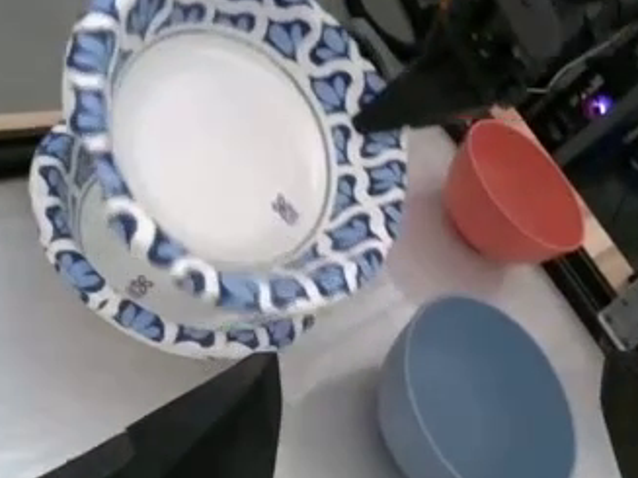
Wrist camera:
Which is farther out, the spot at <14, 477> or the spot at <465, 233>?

The spot at <465, 233>

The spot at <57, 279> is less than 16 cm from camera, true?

No

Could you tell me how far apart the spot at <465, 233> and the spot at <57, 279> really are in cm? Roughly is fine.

37 cm

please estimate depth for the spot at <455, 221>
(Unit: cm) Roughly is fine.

61 cm

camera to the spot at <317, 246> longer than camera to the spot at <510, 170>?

No

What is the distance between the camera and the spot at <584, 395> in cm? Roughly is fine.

59 cm

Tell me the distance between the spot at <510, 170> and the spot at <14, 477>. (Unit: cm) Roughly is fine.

54 cm

